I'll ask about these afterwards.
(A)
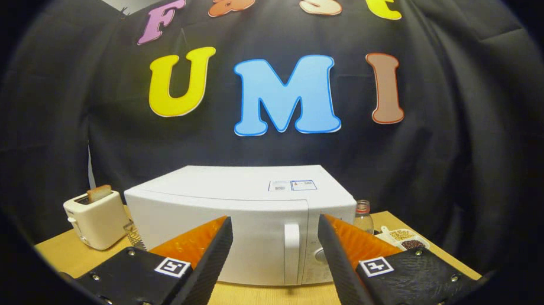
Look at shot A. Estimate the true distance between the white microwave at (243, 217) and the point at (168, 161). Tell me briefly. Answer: Around 0.532 metres.
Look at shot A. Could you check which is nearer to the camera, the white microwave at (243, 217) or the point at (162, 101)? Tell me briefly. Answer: It looks like the white microwave at (243, 217) is nearer.
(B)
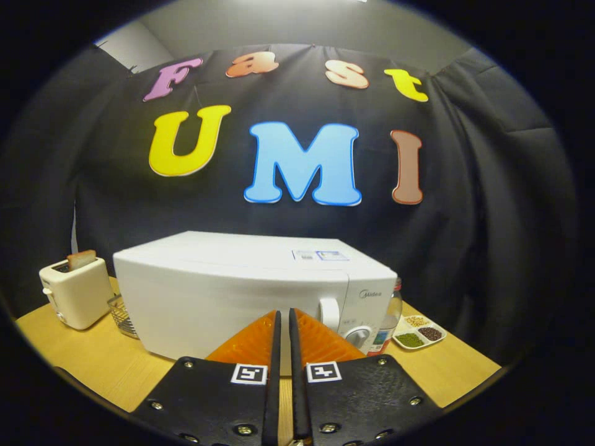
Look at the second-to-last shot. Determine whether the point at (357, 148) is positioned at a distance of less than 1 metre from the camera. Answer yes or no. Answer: yes
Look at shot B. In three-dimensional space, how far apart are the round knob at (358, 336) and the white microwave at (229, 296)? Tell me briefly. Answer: That's roughly 0.188 metres.
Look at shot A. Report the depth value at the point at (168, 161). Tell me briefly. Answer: About 0.663 metres from the camera.
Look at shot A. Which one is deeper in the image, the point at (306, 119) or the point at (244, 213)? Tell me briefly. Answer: The point at (306, 119) lies farther out.
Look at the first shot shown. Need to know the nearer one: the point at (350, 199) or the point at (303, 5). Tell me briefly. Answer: I'd say the point at (350, 199).
